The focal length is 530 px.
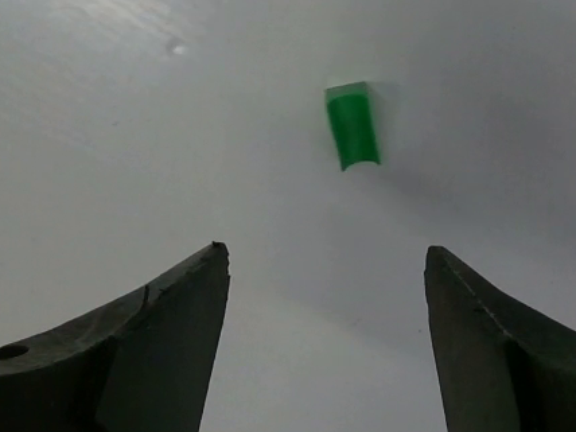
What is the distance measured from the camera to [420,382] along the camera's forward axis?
27.3 cm

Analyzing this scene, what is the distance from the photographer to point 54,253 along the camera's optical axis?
0.247m

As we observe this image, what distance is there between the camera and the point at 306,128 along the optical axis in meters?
0.207

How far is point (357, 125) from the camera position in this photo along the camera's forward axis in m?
0.191

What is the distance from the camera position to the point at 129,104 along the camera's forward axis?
20.8 cm

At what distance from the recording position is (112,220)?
23.6cm

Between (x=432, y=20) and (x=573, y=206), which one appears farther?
(x=573, y=206)

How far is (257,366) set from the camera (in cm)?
27.4

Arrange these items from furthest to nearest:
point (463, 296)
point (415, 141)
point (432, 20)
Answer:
point (415, 141) > point (432, 20) > point (463, 296)

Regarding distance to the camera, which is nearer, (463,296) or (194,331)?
(463,296)

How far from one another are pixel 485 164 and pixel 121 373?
0.170m

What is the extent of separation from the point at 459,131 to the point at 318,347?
12.8 cm

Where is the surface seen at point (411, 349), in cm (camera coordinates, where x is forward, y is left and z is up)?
(26.2, -6.2, -6.6)

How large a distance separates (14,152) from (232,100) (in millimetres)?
92

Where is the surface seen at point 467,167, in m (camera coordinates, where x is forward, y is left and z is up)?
(0.210, -0.074, 0.020)

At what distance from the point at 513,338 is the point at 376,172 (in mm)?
140

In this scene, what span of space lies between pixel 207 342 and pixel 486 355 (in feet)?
0.239

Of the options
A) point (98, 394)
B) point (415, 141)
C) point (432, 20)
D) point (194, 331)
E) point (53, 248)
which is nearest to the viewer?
point (98, 394)

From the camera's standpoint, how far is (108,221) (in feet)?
0.775

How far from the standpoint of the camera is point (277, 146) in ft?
0.695

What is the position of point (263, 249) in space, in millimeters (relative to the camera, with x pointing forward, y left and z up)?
(238, 10, -15)

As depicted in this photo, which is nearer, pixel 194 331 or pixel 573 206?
pixel 194 331

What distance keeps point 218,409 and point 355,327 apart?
92 mm
